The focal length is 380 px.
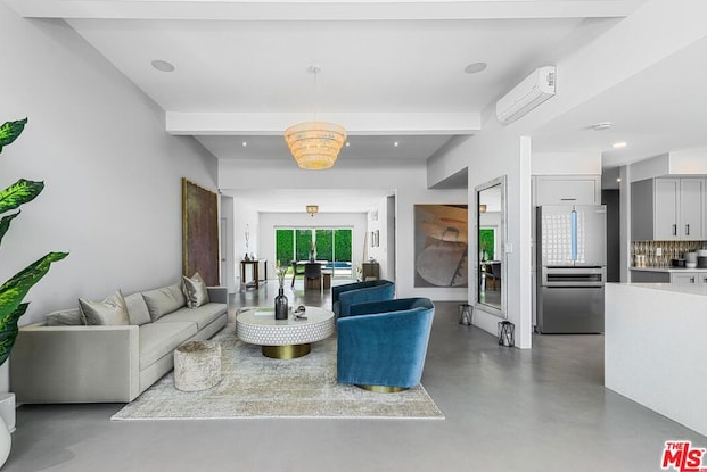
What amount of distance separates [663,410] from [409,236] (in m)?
6.20

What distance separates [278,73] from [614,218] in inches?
311

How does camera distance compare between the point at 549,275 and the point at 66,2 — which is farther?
the point at 549,275

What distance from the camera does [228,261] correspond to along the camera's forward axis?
10061mm

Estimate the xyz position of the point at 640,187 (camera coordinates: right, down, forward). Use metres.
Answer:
(4.83, -0.82, 6.35)

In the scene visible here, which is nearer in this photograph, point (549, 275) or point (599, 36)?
point (599, 36)

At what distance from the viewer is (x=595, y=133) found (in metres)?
4.49

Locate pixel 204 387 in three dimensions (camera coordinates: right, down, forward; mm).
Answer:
(-1302, 1322, 3267)

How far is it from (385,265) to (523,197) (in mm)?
6136

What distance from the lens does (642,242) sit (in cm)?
651

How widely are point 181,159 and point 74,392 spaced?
4180 mm

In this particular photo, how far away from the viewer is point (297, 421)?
2.71 meters

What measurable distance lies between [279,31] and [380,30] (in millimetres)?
917

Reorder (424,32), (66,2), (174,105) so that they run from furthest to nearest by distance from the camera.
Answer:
(174,105), (424,32), (66,2)

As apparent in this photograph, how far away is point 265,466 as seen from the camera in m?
2.18

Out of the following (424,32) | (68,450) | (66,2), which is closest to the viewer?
(68,450)

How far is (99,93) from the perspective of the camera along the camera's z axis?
3.93m

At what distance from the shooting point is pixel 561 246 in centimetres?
545

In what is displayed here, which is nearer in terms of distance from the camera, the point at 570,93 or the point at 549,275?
the point at 570,93

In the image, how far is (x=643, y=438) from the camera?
251 centimetres

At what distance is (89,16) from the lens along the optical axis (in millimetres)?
2889

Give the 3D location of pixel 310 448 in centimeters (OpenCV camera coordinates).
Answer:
(-27, 134, 237)

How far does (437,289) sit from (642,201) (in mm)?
4192
